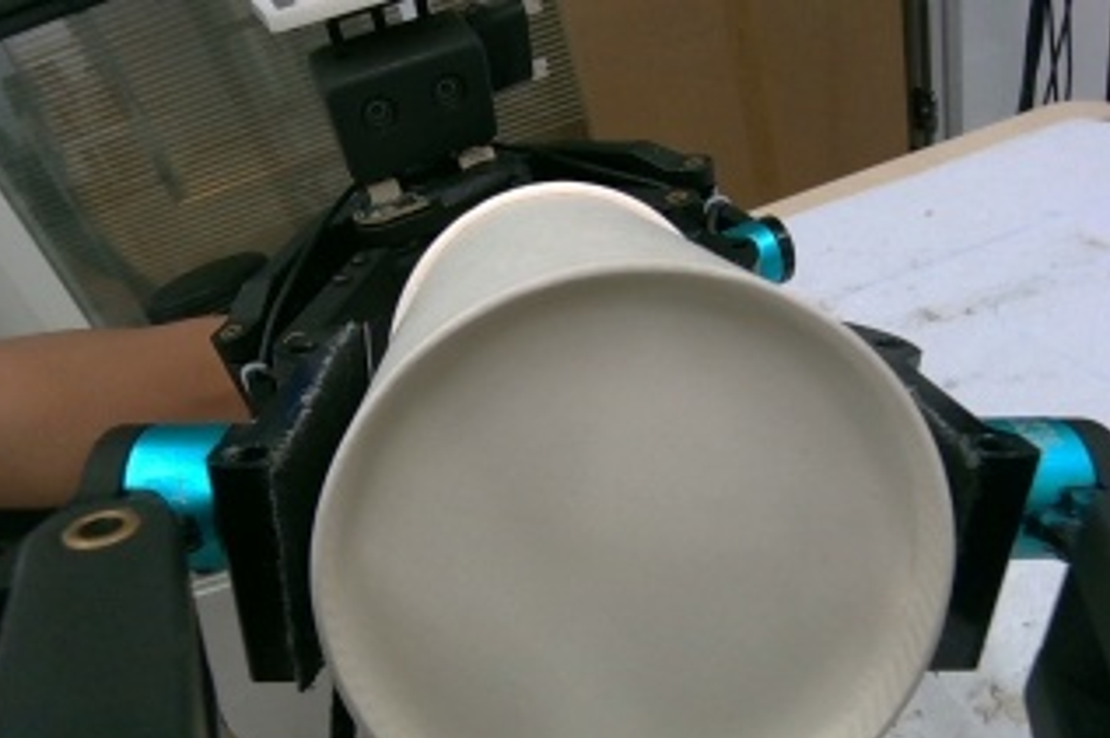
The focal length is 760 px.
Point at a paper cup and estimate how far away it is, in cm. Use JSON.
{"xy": [635, 533], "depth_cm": 7.3}
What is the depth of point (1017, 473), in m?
0.074
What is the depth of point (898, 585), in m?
0.076
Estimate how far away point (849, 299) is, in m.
0.416
